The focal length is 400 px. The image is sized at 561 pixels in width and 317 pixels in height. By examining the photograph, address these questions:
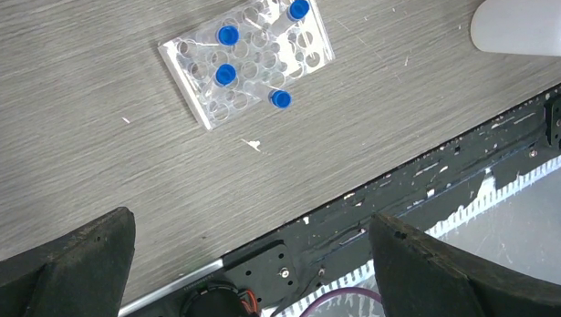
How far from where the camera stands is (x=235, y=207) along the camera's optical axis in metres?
0.399

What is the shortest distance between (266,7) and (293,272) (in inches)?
11.08

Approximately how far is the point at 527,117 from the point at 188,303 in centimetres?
49.6

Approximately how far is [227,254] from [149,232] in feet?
0.286

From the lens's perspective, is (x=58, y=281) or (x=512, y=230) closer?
(x=58, y=281)

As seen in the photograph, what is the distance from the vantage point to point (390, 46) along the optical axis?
0.422 m

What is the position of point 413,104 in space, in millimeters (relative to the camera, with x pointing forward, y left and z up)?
(458, -150, 61)

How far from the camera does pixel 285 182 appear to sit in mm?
415

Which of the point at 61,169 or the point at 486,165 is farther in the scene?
the point at 486,165

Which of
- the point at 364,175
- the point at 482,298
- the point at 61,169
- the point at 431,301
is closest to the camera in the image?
the point at 482,298

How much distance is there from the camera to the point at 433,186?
509mm

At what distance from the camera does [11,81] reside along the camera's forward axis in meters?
0.285

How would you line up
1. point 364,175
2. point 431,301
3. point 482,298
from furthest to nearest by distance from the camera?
point 364,175
point 431,301
point 482,298

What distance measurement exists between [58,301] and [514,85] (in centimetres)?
57.0

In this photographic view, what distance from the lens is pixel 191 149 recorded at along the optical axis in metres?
0.361

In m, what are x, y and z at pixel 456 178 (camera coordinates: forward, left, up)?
(0.522, -0.227, -0.026)

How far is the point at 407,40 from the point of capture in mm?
429

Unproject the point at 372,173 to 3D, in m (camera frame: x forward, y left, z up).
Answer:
(0.463, -0.106, -0.018)

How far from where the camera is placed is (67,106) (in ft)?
1.003

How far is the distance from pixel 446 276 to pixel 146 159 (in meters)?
0.301

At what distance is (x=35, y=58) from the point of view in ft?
0.944

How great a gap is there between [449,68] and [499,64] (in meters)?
0.082

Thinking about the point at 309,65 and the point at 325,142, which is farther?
the point at 325,142
